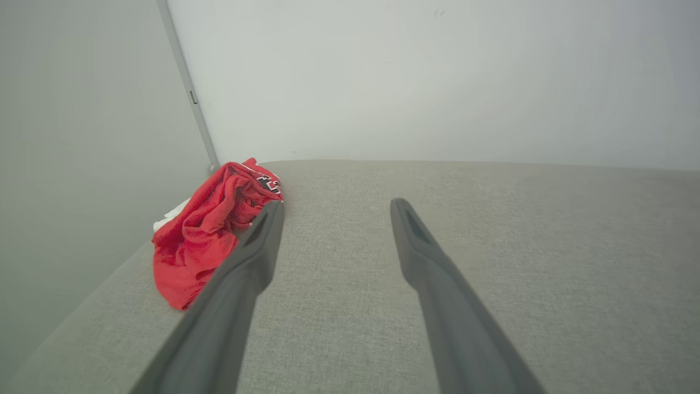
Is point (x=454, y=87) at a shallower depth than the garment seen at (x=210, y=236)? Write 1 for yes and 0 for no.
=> 0
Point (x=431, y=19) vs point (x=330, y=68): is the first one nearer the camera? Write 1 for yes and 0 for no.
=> 1
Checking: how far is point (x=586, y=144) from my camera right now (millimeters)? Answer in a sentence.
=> The depth of point (x=586, y=144) is 598 millimetres.
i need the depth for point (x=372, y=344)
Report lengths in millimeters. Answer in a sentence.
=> Along the camera's viewing axis, point (x=372, y=344) is 205 millimetres out.
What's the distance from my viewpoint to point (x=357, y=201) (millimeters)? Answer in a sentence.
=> From the lens, point (x=357, y=201) is about 373 millimetres away.
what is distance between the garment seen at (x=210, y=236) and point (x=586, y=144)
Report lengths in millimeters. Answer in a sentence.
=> The garment seen at (x=210, y=236) and point (x=586, y=144) are 781 millimetres apart.
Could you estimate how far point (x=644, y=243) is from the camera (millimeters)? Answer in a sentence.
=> The camera depth at point (x=644, y=243) is 259 millimetres.
